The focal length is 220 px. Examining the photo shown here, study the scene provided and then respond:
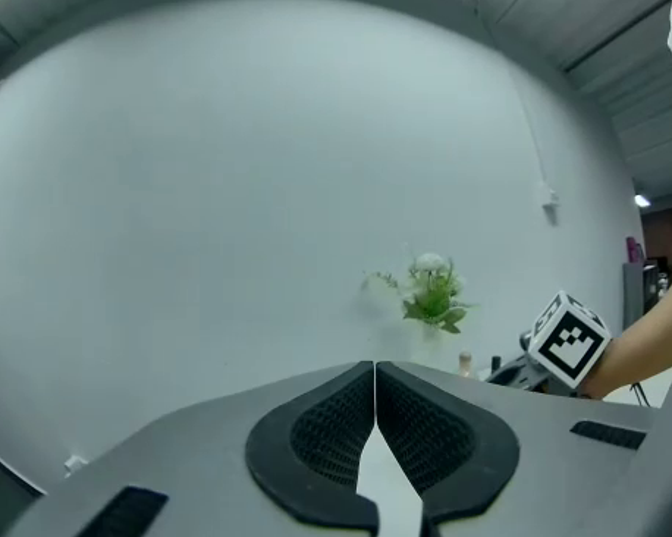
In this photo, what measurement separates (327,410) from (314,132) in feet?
1.951

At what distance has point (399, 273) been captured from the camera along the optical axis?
1.730 ft

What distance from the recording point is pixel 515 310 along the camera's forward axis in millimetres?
573

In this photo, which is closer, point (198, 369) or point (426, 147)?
point (198, 369)

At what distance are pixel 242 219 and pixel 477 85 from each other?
969 mm

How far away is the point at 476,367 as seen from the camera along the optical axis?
0.545 meters

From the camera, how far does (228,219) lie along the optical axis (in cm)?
48.2

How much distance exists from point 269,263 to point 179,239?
22.0 centimetres

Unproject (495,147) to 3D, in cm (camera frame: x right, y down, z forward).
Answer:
(54.6, -42.5, 58.9)

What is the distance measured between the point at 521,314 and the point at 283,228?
0.770 meters

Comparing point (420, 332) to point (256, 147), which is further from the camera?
point (256, 147)

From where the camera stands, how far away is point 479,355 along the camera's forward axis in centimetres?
54.9

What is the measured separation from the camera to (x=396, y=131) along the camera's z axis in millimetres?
542

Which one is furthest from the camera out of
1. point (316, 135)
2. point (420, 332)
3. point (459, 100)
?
point (459, 100)

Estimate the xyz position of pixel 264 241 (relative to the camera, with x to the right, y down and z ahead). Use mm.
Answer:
(-160, -60, 492)

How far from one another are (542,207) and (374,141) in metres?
0.693

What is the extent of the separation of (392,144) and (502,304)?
0.583m

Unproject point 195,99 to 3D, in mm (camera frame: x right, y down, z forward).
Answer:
(-401, -452, 473)

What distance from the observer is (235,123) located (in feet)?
1.601

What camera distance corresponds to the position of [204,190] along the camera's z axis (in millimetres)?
476

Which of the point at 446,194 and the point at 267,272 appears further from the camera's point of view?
the point at 446,194

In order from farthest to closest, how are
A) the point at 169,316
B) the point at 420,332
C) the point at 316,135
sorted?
1. the point at 316,135
2. the point at 169,316
3. the point at 420,332

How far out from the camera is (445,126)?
564 mm
